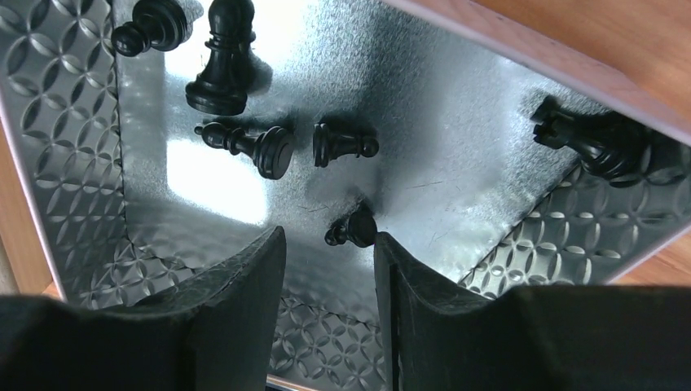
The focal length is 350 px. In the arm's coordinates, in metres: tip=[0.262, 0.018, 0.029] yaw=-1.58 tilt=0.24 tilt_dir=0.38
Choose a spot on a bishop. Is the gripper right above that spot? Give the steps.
Bishop: pixel (248, 145)
Spot straight below the gripper: (331, 215)
Offset right in the image ≈ -0.028 m
Offset up in the image ≈ 0.041 m
Image right, in the arm's axes = (cos(yaw), sin(yaw)) = (cos(-1.58), sin(-1.58)) = (-0.009, -1.000)
Image up, in the arm's axes = (-sin(yaw), cos(yaw)) = (1.000, -0.009)
Move = offset right · image right + offset up · image up = -0.028 · (-0.009, -1.000) + 0.041 · (1.000, -0.009) = (0.041, 0.028) m
Target = tip + move = (0.262, 0.018) + (0.041, 0.028) = (0.303, 0.046) m
Length of the move = √(0.041² + 0.028²) = 0.050 m
Lined up (within 0.02 m)? 0.050 ≥ 0.02, so no
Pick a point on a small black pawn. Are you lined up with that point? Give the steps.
Small black pawn: pixel (352, 228)
Spot straight below the gripper: (331, 215)
Offset right in the image ≈ 0.010 m
Offset up in the image ≈ 0.001 m
Image right, in the arm's axes = (cos(yaw), sin(yaw)) = (cos(-1.58), sin(-1.58)) = (-0.009, -1.000)
Image up, in the arm's axes = (-sin(yaw), cos(yaw)) = (1.000, -0.009)
Move = offset right · image right + offset up · image up = 0.010 · (-0.009, -1.000) + 0.001 · (1.000, -0.009) = (0.001, -0.010) m
Target = tip + move = (0.262, 0.018) + (0.001, -0.010) = (0.263, 0.008) m
Length of the move = √(0.001² + (-0.010)²) = 0.010 m
Lined up (within 0.02 m)? 0.010 < 0.02, so yes
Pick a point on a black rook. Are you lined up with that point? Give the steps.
Black rook: pixel (595, 142)
Spot straight below the gripper: (331, 215)
Offset right in the image ≈ 0.086 m
Offset up in the image ≈ 0.052 m
Image right, in the arm's axes = (cos(yaw), sin(yaw)) = (cos(-1.58), sin(-1.58)) = (-0.009, -1.000)
Image up, in the arm's axes = (-sin(yaw), cos(yaw)) = (1.000, -0.009)
Move = offset right · image right + offset up · image up = 0.086 · (-0.009, -1.000) + 0.052 · (1.000, -0.009) = (0.051, -0.086) m
Target = tip + move = (0.262, 0.018) + (0.051, -0.086) = (0.313, -0.068) m
Length of the move = √(0.051² + (-0.086)²) = 0.100 m
Lined up (within 0.02 m)? 0.100 ≥ 0.02, so no
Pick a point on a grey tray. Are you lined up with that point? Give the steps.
Grey tray: pixel (65, 163)
Spot straight below the gripper: (331, 215)
Offset right in the image ≈ -0.086 m
Offset up in the image ≈ 0.043 m
Image right, in the arm's axes = (cos(yaw), sin(yaw)) = (cos(-1.58), sin(-1.58)) = (-0.009, -1.000)
Image up, in the arm's axes = (-sin(yaw), cos(yaw)) = (1.000, -0.009)
Move = offset right · image right + offset up · image up = -0.086 · (-0.009, -1.000) + 0.043 · (1.000, -0.009) = (0.044, 0.086) m
Target = tip + move = (0.262, 0.018) + (0.044, 0.086) = (0.306, 0.104) m
Length of the move = √(0.044² + 0.086²) = 0.097 m
Lined up (within 0.02 m)? 0.097 ≥ 0.02, so no
